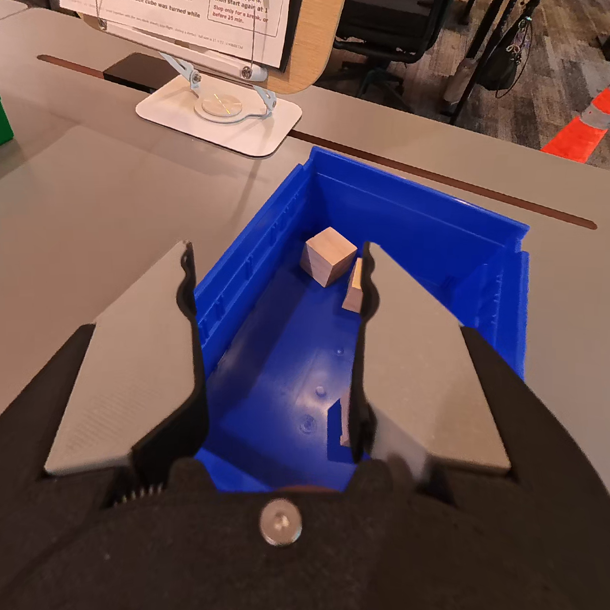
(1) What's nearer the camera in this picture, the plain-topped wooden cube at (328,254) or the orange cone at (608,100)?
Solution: the plain-topped wooden cube
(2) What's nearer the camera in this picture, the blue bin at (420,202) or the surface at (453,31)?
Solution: the blue bin at (420,202)
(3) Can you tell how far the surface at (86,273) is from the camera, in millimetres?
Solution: 341mm
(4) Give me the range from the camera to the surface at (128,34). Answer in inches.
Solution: 14.7in
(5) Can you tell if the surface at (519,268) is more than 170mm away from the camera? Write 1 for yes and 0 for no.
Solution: 1
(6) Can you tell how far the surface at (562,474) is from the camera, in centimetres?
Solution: 6.5cm
